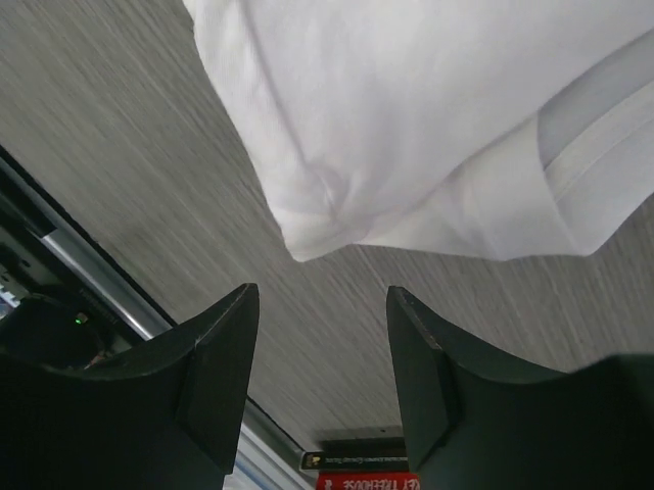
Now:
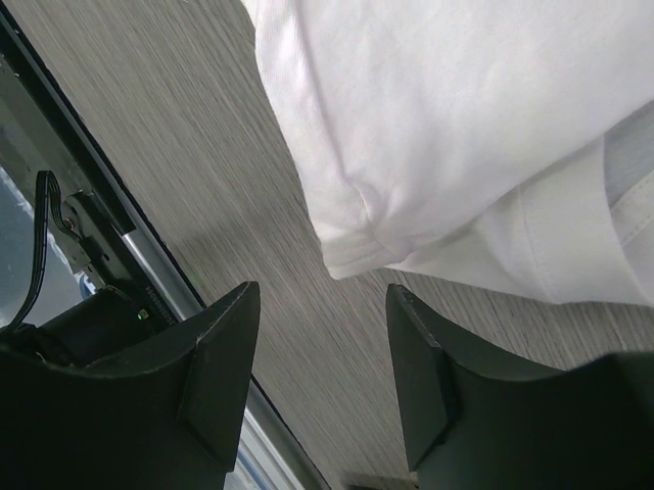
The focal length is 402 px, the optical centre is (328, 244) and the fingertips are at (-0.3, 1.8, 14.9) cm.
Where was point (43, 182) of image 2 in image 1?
out of view
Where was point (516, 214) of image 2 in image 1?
[465, 185]
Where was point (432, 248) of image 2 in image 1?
[391, 223]
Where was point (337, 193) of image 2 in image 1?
[298, 180]
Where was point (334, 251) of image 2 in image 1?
[297, 236]
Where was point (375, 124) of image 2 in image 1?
[331, 110]
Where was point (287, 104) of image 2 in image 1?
[237, 94]
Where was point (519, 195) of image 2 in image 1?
[466, 168]
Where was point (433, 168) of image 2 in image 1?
[390, 150]
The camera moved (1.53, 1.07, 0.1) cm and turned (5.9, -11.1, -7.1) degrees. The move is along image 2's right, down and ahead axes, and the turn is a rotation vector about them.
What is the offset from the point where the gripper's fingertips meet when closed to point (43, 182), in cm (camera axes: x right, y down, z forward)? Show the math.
Match in image 1: out of view, so can't triangulate
Depth: about 27.9 cm
Right of the camera: about -20.1 cm
Down from the camera: about -4.4 cm
Offset = (right, down, depth) - fingertips = (-20.1, -4.4, 27.9) - (-0.3, 1.8, 14.9) = (-19.8, -6.2, 13.0) cm
Would closing now pinch that exact spot? no
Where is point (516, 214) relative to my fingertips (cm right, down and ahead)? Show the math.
Match in image 1: (465, 185)
Lens distortion: small
Corrected for the turn = (465, 185) rotated by (-5.9, 11.1, 7.1) degrees = (562, 247)
Parallax in x = 562 - 516 = 46 px
Pixels from centre = 562 - 328 = 234 px
Depth = (focal length * move right - pixels from centre * move ahead) / parallax = (402 * 1.53 - 234 * 0.1) / 46 = (615.06 - 23.4) / 46 = 591.66 / 46 = 12.9 cm
Right of the camera = (x - centre x) * depth / focal length = (516 - 328) * 12.9 / 402 = 6.0 cm
Down from the camera = (y - centre y) * depth / focal length = (214 - 244) * 12.9 / 402 = -1.0 cm
Offset = (right, down, depth) - fingertips = (6.0, -1.0, 12.9) - (-0.3, 1.8, 14.9) = (6.3, -2.8, -2.0) cm
Would closing now pinch that exact spot? no
